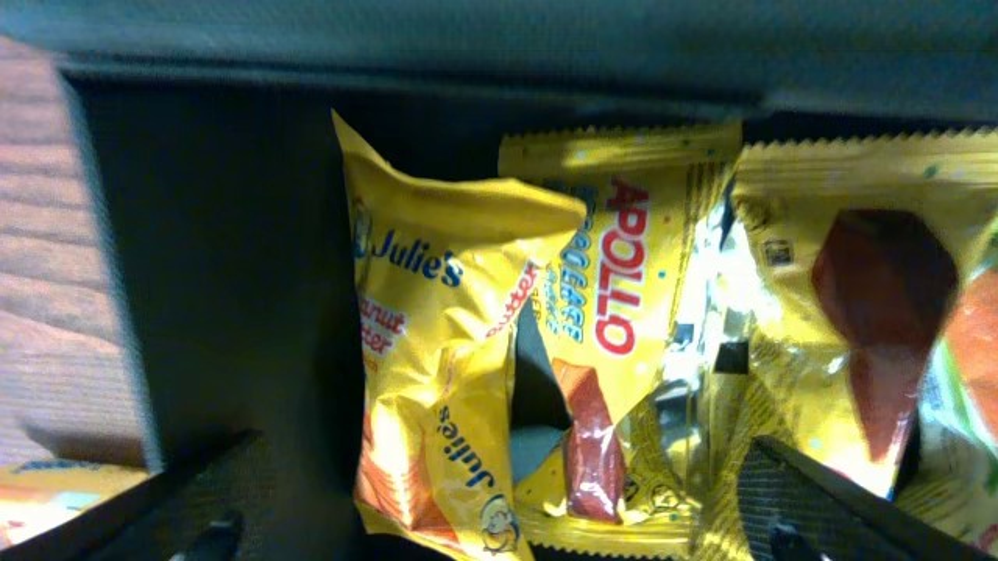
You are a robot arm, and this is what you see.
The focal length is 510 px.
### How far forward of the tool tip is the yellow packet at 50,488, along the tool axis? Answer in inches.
The yellow packet at 50,488: 2.2 in.

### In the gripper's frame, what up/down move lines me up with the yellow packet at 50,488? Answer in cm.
It's 7.2 cm down in the gripper's frame.

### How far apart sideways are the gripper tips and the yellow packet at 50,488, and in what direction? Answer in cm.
Approximately 15.9 cm left.

